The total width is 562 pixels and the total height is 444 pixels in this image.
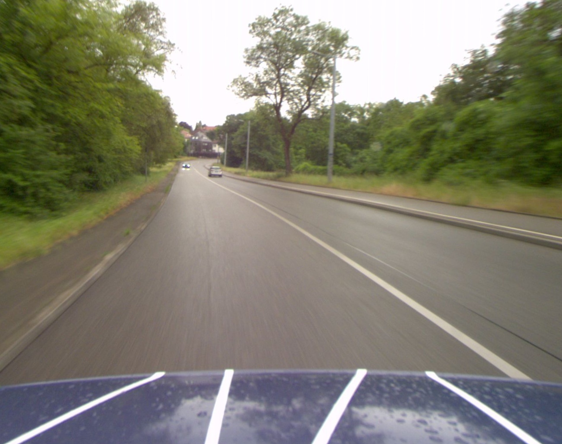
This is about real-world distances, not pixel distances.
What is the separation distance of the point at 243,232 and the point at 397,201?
867 cm

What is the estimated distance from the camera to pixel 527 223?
34.5 feet

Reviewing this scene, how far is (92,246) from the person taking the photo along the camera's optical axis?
25.5 feet

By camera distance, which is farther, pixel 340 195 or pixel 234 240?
pixel 340 195

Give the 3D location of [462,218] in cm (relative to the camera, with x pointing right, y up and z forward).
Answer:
(467, 15, 1115)

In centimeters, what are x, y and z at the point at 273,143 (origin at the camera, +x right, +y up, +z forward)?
(-171, 1432, 7089)

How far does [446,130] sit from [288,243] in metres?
15.1

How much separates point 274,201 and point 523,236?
33.8 feet

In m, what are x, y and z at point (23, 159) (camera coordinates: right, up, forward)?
(-7.94, 1.88, 10.96)

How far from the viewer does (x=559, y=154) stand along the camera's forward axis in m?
13.6

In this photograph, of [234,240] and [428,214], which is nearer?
[234,240]

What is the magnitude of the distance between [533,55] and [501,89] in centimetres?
887

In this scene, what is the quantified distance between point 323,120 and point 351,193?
17414 millimetres

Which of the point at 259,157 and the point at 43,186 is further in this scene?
the point at 259,157

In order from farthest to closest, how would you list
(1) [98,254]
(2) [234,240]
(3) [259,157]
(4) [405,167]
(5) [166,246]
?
(3) [259,157]
(4) [405,167]
(2) [234,240]
(5) [166,246]
(1) [98,254]

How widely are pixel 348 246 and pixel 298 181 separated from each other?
989 inches

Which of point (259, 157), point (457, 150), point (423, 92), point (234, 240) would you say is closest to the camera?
point (234, 240)

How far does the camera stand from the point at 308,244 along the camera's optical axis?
8.46m

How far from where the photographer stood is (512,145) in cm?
1513

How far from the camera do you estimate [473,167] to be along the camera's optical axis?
58.6 feet

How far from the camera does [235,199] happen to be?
19088mm

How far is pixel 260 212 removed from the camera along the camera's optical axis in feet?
45.8

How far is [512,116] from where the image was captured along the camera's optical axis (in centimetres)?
1441
